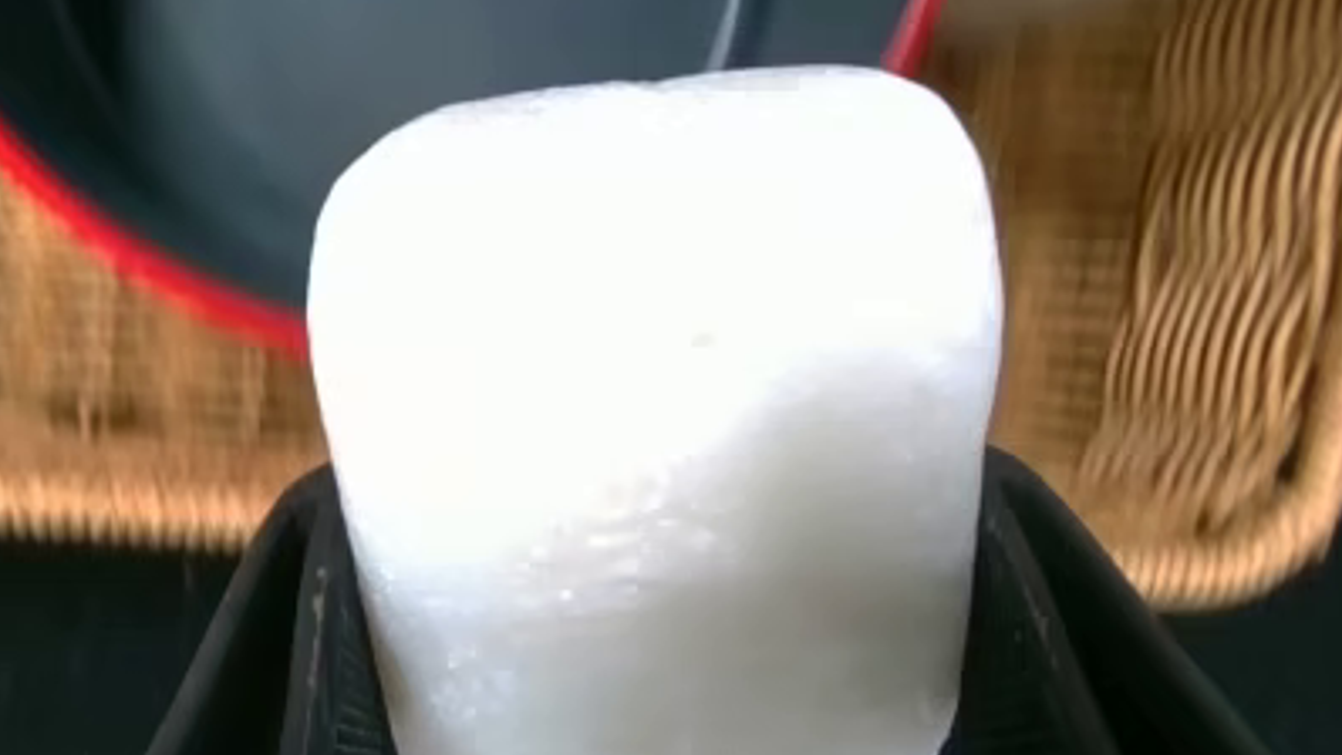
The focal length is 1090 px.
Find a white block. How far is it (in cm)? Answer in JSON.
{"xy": [655, 305], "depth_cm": 8.5}
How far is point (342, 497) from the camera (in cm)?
9.8
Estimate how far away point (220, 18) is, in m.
0.170
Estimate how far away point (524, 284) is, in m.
0.085
